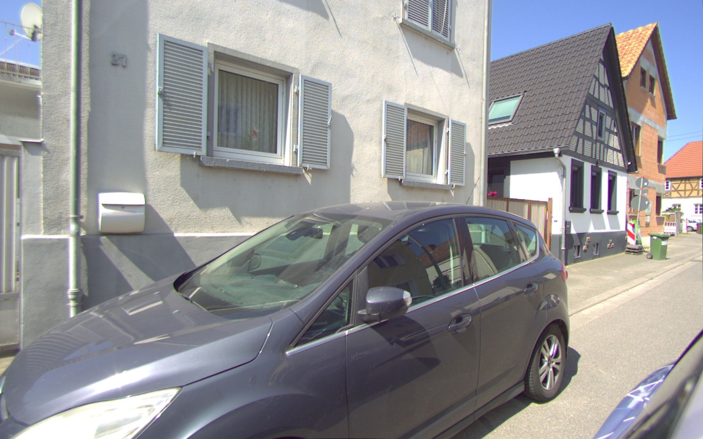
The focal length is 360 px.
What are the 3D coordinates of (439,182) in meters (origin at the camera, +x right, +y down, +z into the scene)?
(1.70, -0.58, 6.66)

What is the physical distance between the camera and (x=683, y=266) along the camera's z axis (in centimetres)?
1109

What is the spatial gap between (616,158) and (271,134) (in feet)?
45.8

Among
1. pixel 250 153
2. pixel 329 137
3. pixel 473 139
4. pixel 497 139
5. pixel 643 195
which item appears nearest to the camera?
pixel 250 153

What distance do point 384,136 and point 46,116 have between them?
13.7 ft

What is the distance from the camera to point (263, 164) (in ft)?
14.9

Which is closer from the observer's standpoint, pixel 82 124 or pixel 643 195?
pixel 82 124

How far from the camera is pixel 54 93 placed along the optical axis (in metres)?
3.38

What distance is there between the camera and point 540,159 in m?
10.9

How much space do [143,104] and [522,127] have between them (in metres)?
11.2

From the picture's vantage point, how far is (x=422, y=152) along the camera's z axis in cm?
710

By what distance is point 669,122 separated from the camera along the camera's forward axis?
20.3m

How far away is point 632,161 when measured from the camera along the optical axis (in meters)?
14.6

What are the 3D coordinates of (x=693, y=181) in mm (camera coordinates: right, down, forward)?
(42217, -3949, 44243)

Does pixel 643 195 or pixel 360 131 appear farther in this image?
pixel 643 195

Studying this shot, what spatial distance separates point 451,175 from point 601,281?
481cm

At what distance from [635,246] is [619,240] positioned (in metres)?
1.51

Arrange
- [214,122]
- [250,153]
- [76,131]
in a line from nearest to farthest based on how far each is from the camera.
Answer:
[76,131] → [214,122] → [250,153]

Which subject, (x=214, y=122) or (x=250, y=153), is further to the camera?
(x=250, y=153)

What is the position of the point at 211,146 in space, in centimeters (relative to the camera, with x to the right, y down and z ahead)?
(-156, -77, 421)

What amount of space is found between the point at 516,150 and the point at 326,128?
8590 mm

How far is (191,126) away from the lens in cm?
402

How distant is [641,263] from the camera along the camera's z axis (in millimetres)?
11479
